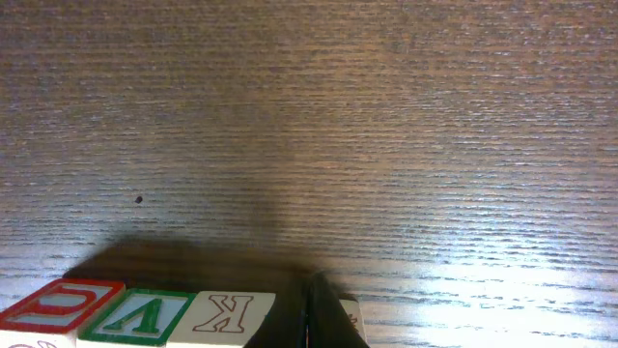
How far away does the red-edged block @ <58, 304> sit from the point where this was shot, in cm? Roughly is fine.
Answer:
~11 centimetres
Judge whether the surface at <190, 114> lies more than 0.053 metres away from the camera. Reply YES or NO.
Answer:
YES
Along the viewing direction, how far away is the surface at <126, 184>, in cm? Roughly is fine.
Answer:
~12 centimetres
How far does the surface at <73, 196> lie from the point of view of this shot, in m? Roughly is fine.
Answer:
~0.12 metres
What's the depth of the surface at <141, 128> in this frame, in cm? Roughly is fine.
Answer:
~11 centimetres
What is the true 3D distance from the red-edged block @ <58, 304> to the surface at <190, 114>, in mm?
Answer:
~82 millimetres
